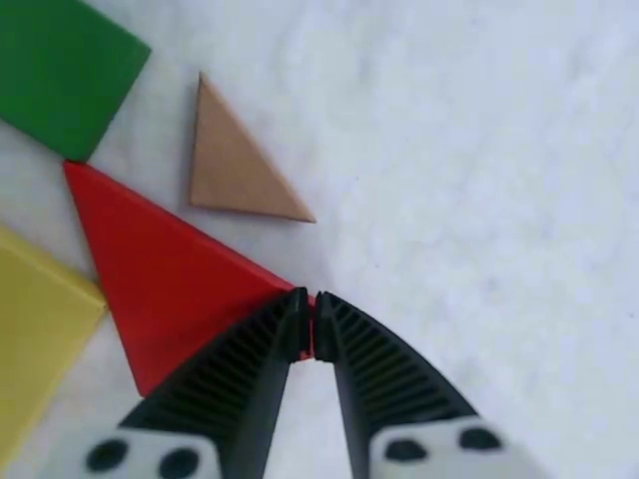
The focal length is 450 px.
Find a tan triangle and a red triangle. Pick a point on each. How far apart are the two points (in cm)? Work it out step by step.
Tan triangle: pixel (235, 165), depth ≈ 12.1 cm
Red triangle: pixel (171, 270), depth ≈ 12.2 cm
Gap across the image ≈ 3.3 cm
Depth gap = 12.2 − 12.1 = 0.1 cm
Distance = √(gap across the image² + depth gap²) = √(3.3² + 0.1²) = 3.3 cm
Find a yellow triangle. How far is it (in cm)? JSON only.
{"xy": [35, 330], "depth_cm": 12.4}
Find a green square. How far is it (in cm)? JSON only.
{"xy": [65, 70], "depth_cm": 11.2}
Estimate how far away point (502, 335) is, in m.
0.143
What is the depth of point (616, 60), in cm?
13.2
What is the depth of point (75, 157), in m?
0.116
